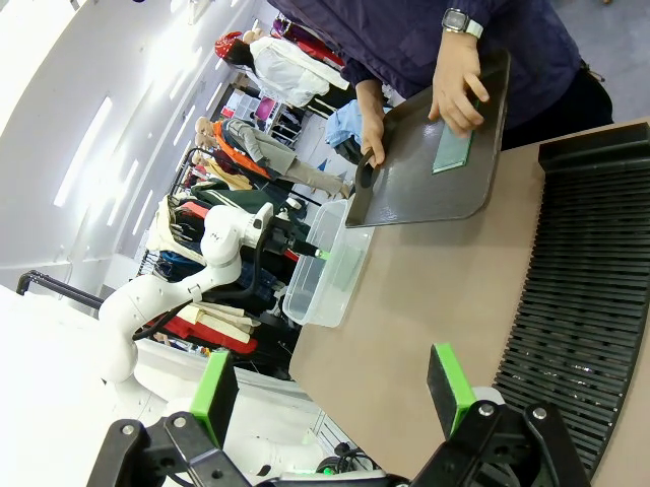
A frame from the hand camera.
> which one closer to camera, the tray at (406, 194) or the rack at (579, 305)? Answer in a sentence.
It's the rack.
> how far the rack at (579, 305) from point (629, 110)
In m, please. Tell me briefly.
approx 1.399 m
> Depth check: which is nearer the camera, point (205, 98) or point (86, 257)? Answer in a sentence.
Point (86, 257) is the nearer one.
> What depth would a depth sensor at the camera report for point (63, 223) in m? Tell me briefly.
Close to 2.713 m.
> Depth check: is point (629, 110) in front of point (61, 20) from the camera's point of view? Write 1 for yes and 0 for no.
1
> How far is the tray at (406, 194) to point (61, 20) in m? Tell me briefly.
2.380 m
